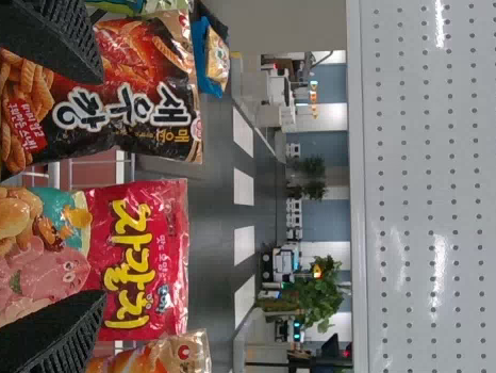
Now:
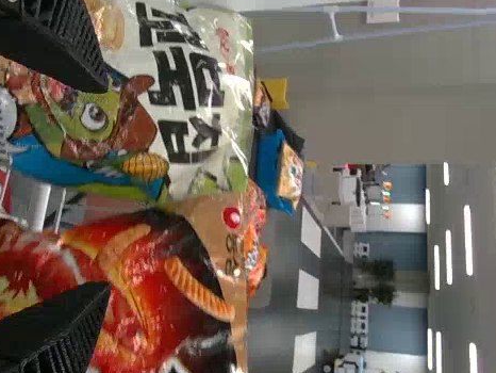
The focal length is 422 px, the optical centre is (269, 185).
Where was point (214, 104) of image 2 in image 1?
out of view
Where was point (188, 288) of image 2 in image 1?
[165, 51]
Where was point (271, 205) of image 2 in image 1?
[202, 89]
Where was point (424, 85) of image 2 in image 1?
out of view
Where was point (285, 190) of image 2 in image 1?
[213, 71]
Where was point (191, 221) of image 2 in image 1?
[162, 19]
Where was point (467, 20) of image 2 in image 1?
out of view
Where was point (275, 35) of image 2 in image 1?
out of view
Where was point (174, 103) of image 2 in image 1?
out of view
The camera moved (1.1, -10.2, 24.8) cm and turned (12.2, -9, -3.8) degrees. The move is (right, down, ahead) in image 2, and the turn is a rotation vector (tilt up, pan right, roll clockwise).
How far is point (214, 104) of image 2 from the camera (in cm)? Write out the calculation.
In image 1: out of view, so can't triangulate
Depth by eye ~ 27.3 cm
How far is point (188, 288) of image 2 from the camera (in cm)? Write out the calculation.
In image 1: (165, 51)
Lens distortion: small
With the camera's turn undone = (165, 51) rotated by (-12.2, 9, 3.8) degrees = (242, 143)
Shift in y = 143 - 288 = -145 px
Pixels from centre = 143 - 185 = -42 px
Depth = (focal length * move down - pixels from centre * move ahead) / shift = (422 * (-10.2) - (-42) * 24.8) / (-145) = (-4304.4 - (-1041.6)) / (-145) = -3262.8 / (-145) = 22.5 cm
